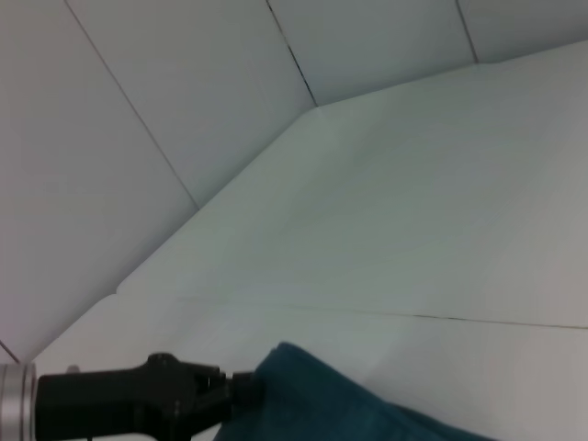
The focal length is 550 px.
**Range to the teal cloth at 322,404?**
Around 0.399 metres

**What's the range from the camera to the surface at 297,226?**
Around 0.736 metres

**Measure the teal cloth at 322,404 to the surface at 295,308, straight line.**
Around 0.179 metres

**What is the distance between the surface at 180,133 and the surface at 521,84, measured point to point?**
Around 0.563 metres

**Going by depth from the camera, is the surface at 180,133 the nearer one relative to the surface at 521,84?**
Nope

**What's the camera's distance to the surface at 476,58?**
Around 0.915 metres

